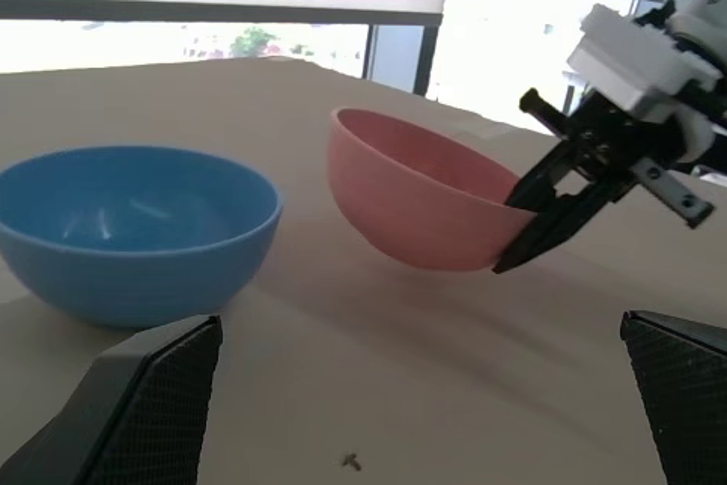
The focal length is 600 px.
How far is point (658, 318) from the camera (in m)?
0.095
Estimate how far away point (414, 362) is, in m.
0.287
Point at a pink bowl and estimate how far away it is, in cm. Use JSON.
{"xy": [426, 190], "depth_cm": 30.1}
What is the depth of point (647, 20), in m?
0.295
